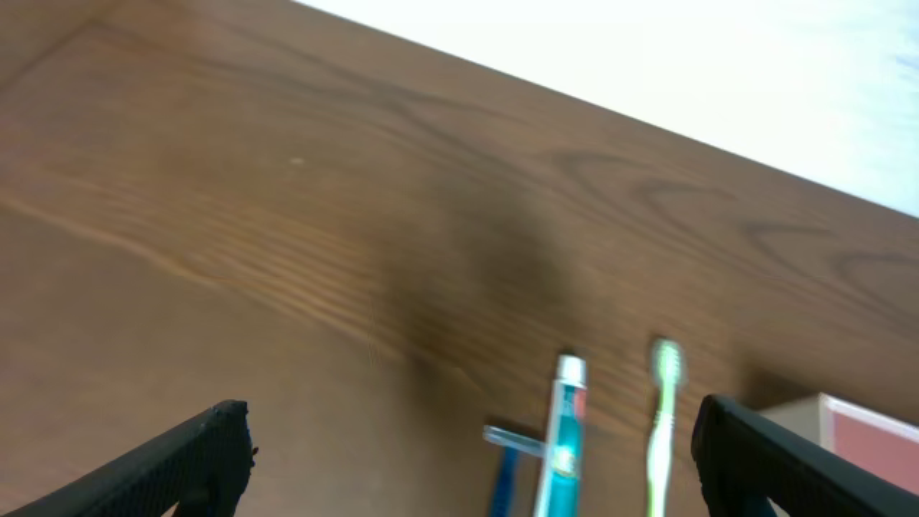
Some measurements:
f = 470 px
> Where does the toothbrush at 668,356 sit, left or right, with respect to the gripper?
Going by the photo, right.
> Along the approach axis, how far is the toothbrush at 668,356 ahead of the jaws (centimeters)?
Close to 22.4 cm.
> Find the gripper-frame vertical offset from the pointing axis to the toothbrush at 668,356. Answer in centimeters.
The gripper should go 15.7 cm down.
